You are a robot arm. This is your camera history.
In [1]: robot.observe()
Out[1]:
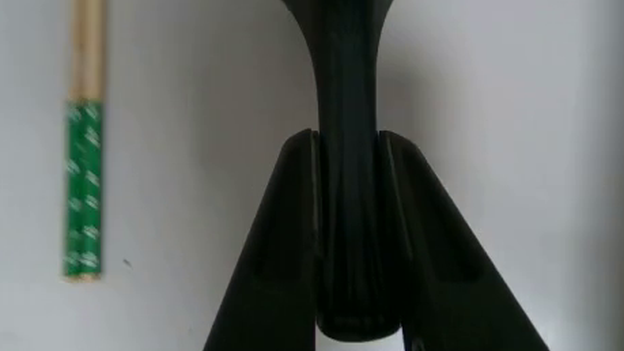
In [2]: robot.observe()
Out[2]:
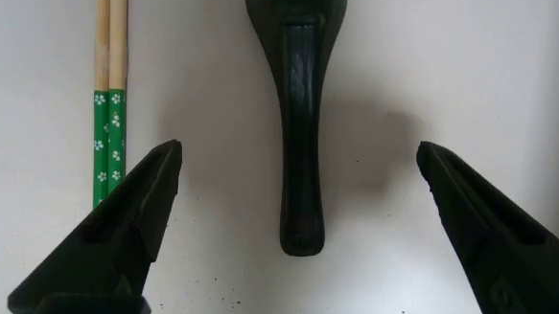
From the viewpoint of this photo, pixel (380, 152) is 16.0 centimeters away.
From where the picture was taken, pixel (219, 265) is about 16.7 centimeters away.
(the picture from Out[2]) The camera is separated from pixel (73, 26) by 15.8 centimeters.
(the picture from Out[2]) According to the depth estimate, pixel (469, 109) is 15.6 centimeters from the camera.
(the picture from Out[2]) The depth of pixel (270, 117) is 16.1 centimeters.
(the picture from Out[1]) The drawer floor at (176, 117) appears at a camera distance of 19.4 centimeters.
